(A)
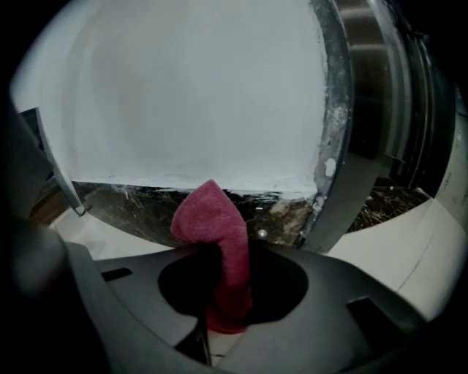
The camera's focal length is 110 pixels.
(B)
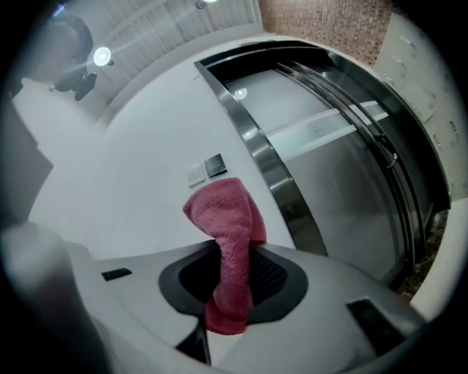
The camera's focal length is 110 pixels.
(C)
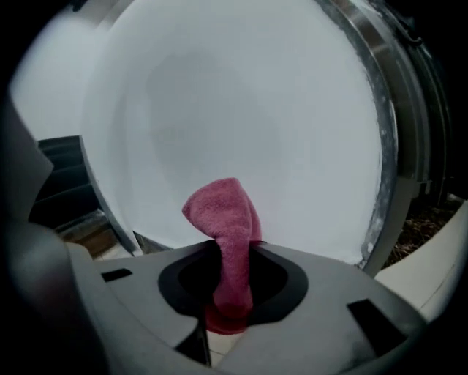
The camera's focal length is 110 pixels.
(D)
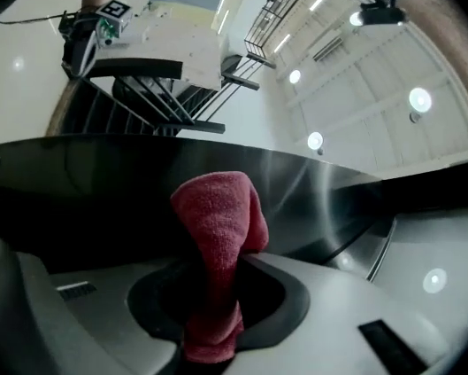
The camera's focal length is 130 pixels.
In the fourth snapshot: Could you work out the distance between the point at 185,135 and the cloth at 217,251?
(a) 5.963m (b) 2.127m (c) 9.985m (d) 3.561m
(d) 3.561m

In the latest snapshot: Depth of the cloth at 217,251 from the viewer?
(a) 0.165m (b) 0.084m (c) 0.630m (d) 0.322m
(b) 0.084m

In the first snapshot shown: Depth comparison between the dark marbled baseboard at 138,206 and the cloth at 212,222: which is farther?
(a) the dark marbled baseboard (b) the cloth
(a) the dark marbled baseboard

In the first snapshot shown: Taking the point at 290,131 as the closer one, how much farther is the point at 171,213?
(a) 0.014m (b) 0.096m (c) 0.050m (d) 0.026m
(d) 0.026m

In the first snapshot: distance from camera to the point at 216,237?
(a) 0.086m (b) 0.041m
(a) 0.086m

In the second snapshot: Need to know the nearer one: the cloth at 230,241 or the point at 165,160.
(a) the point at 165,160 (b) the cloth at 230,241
(b) the cloth at 230,241

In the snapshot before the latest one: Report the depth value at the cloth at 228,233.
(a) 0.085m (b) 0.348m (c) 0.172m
(a) 0.085m

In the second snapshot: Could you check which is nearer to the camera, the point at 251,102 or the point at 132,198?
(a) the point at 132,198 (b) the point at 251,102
(a) the point at 132,198

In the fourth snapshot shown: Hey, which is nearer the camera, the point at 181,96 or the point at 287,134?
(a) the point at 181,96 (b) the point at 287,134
(a) the point at 181,96

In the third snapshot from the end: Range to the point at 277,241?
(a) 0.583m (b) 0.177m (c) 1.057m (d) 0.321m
(d) 0.321m

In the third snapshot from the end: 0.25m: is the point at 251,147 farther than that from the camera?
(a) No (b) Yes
(b) Yes

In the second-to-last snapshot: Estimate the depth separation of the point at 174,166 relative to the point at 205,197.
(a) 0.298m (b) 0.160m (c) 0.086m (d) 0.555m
(c) 0.086m

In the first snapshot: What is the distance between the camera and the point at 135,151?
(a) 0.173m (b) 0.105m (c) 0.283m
(b) 0.105m

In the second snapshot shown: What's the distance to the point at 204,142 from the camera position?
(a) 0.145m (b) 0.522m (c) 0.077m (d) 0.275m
(b) 0.522m

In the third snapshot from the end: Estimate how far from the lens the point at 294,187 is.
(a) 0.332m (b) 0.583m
(a) 0.332m

